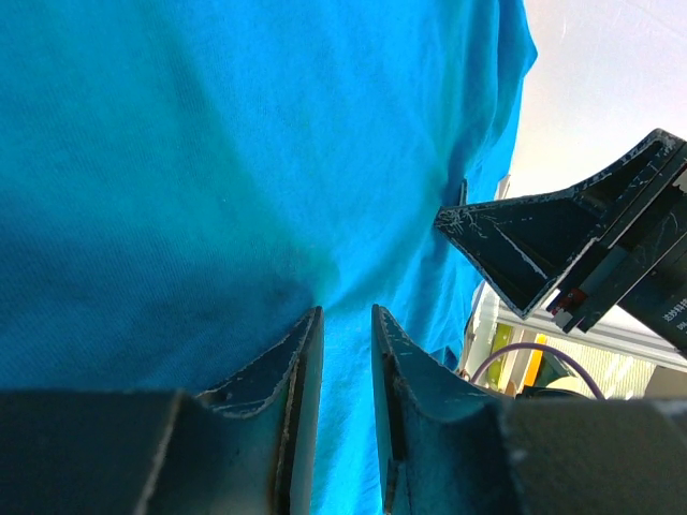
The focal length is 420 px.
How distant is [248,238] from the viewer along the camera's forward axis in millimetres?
111

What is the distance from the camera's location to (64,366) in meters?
0.074

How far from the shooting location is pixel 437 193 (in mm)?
242

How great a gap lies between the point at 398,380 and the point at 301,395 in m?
0.027

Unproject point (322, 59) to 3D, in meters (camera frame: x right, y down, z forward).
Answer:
(-0.008, -0.059, 0.122)

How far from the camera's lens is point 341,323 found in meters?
0.175

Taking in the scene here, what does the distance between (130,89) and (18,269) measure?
34 millimetres

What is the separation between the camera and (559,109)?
0.453 m

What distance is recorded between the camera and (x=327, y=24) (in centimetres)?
11.9

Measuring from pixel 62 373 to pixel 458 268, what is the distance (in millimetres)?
267

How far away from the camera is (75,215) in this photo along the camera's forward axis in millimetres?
68

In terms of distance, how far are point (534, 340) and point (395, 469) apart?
0.780 metres

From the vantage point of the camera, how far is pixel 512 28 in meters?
0.283

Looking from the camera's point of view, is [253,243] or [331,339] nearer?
[253,243]

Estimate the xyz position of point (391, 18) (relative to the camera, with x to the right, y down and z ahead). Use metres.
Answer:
(0.015, -0.087, 0.151)

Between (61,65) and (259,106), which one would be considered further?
(259,106)

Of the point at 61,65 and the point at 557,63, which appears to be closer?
the point at 61,65

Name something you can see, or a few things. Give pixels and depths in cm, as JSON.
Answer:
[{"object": "cloth", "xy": [216, 161], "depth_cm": 9.5}]
